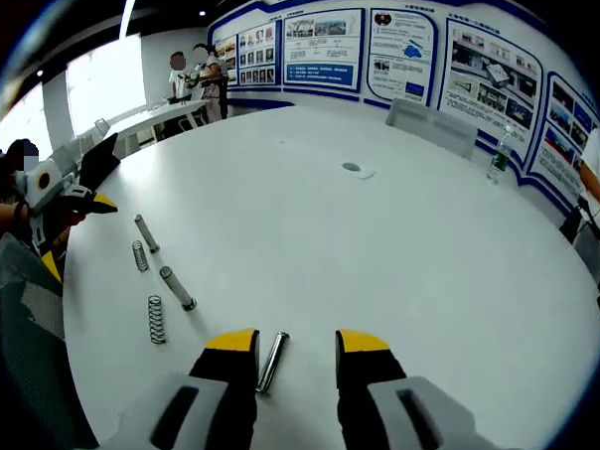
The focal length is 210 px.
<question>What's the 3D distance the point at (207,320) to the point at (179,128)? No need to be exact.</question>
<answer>Approximately 248 cm</answer>
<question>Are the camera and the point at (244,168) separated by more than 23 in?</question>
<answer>No</answer>
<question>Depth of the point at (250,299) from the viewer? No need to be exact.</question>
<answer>Approximately 19 cm</answer>
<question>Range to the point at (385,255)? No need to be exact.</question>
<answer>Approximately 24 cm</answer>
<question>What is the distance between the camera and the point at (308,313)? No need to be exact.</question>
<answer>Approximately 18 cm</answer>
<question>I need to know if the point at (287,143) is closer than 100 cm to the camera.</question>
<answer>Yes</answer>
